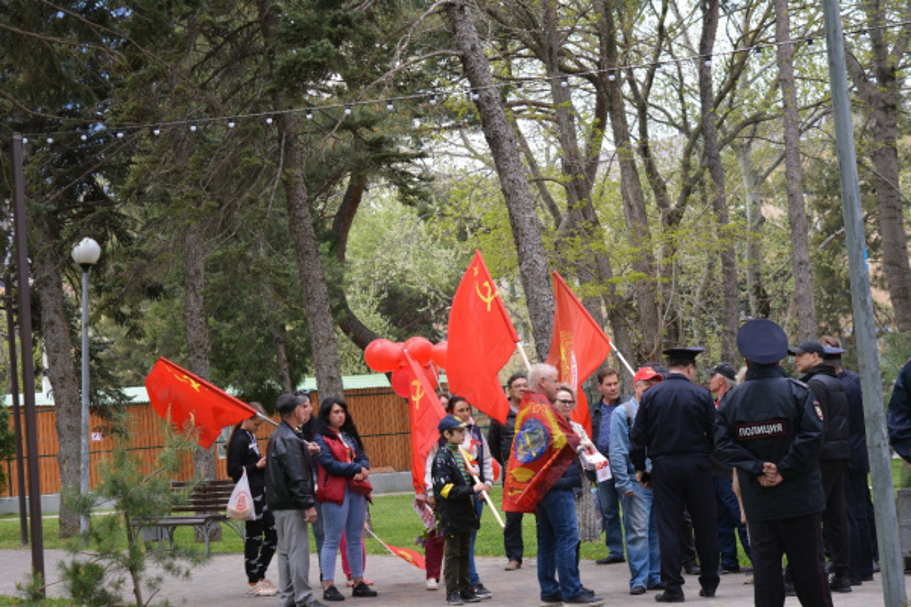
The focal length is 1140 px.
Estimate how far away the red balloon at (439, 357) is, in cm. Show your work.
Edge pixels: (443, 340), (442, 370)
Actual size ≈ 38.4 cm
Size in the image = √((443 − 442)² + (370 − 340)²) = 30 px
Depth = focal length × actual size ÷ size in the image = 1140 × 38.4 ÷ 30 = 1459.2 cm
